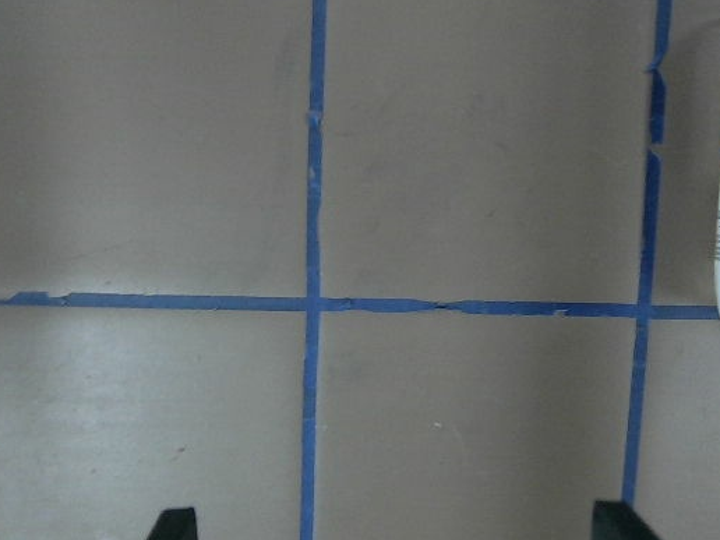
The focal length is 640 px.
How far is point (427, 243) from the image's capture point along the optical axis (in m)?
0.46

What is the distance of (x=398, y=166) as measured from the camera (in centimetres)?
45.6

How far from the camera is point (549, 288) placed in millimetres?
466

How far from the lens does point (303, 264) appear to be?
46.0 centimetres

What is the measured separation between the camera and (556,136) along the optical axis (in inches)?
17.98

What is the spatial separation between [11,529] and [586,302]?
457 mm

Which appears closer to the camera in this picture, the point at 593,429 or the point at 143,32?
the point at 143,32

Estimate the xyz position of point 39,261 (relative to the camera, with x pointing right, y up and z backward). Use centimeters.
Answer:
(-22.9, 0.6, -45.6)

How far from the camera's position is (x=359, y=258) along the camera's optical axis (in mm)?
461

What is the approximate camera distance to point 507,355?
18.47 inches

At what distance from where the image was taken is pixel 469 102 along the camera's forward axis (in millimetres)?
453

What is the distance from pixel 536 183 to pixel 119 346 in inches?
12.62

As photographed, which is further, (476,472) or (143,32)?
(476,472)

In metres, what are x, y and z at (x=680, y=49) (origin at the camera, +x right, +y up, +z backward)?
(0.222, 0.153, -0.454)

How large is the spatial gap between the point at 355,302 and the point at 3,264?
253mm

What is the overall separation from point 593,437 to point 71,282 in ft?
1.30

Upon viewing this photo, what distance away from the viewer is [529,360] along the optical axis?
0.47 m

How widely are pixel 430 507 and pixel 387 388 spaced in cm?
9.6

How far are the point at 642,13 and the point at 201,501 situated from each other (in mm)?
469

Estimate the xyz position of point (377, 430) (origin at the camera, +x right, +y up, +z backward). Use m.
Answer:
(0.013, -0.118, -0.472)
